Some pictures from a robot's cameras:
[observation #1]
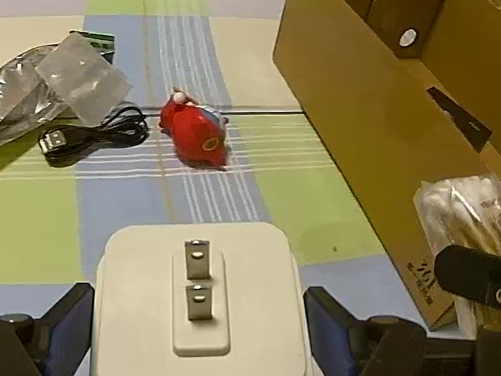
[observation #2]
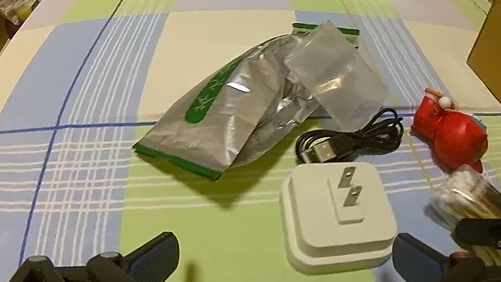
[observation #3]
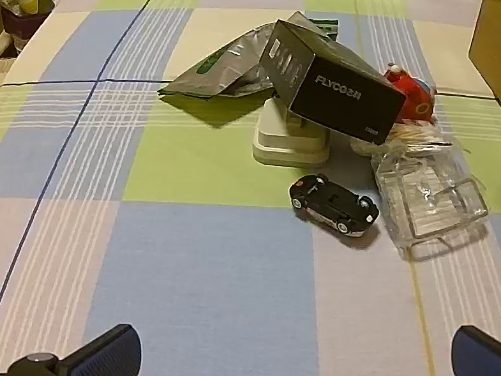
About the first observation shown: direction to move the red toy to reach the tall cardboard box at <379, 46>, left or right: right
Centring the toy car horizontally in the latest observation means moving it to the left.
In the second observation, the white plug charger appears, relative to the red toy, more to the left.
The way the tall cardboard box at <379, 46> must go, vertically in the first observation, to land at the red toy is down.
